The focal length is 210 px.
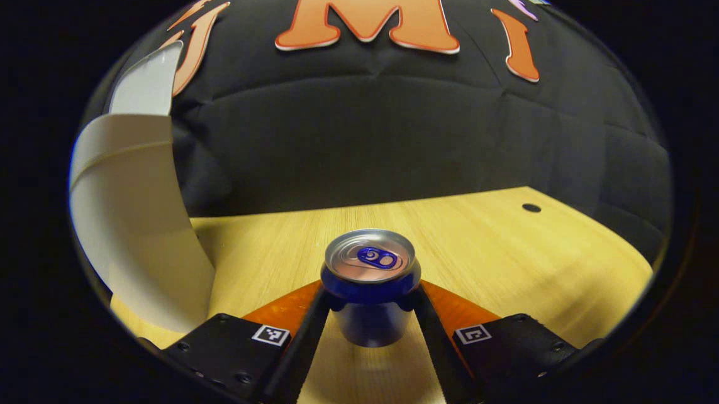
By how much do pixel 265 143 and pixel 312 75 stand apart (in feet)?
0.585

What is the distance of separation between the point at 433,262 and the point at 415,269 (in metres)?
0.197

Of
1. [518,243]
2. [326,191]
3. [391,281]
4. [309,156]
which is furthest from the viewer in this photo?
[326,191]

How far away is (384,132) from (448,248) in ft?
0.892

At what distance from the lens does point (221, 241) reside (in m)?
0.367

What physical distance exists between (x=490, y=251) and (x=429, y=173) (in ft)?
0.783

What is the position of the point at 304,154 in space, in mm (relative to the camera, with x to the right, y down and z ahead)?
(-112, -109, 382)

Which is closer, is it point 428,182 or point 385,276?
point 385,276

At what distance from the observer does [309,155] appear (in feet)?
1.262

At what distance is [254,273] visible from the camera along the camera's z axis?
28.5 centimetres

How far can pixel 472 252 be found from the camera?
285mm

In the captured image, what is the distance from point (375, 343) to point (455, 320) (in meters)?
0.101

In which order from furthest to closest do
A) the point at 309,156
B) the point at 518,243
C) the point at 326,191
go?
1. the point at 326,191
2. the point at 309,156
3. the point at 518,243

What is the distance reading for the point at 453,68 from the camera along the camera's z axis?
28.6cm

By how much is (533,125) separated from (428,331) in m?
0.608

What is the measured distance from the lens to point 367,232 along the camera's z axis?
0.421 feet

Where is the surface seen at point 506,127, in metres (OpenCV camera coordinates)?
(0.361, -0.207, 0.360)

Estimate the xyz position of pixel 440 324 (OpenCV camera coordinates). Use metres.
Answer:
(0.040, 0.072, 0.078)

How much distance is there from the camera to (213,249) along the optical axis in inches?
13.31

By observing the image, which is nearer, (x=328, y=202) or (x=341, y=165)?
(x=341, y=165)

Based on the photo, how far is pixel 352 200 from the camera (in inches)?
18.11

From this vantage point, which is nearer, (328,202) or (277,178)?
(277,178)

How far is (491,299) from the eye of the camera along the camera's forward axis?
190mm
